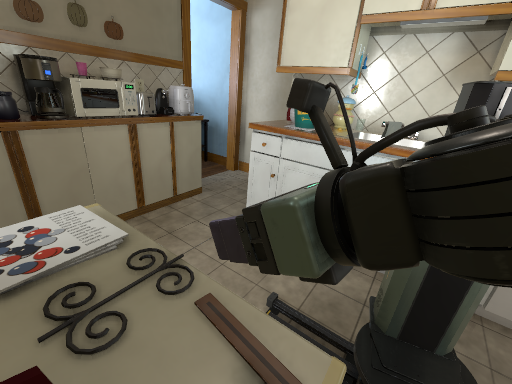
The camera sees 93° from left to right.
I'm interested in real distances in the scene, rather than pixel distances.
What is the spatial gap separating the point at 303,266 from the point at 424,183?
81 millimetres

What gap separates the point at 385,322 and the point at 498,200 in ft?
3.880

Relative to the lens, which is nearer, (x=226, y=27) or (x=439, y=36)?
(x=439, y=36)

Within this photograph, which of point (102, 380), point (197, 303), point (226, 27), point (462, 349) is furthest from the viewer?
point (226, 27)

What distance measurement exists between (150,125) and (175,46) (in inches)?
37.17

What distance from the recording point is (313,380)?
0.925 ft

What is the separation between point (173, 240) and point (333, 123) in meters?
1.740

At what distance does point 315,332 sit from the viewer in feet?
4.235

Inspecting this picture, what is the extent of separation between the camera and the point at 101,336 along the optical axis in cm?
30.6

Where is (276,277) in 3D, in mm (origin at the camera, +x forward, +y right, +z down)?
(1674, 142, 591)

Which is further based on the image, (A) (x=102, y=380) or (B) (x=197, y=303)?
(B) (x=197, y=303)

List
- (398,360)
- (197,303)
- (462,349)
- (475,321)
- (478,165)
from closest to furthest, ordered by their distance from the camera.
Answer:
(478,165), (197,303), (398,360), (462,349), (475,321)

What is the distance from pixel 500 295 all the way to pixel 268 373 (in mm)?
1760

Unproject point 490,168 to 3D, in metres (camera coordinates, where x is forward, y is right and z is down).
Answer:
(0.094, 0.091, -0.009)

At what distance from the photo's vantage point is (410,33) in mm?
1746

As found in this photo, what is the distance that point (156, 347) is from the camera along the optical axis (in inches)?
11.91

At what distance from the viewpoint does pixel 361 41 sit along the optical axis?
70.05 inches

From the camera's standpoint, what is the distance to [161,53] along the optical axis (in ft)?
7.675

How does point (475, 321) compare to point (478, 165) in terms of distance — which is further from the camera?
point (475, 321)

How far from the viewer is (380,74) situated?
1913 mm

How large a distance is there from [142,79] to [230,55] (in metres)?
1.434

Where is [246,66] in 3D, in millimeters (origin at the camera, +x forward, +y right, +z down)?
(3273, -128, -1696)

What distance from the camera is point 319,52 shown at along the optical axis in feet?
6.008
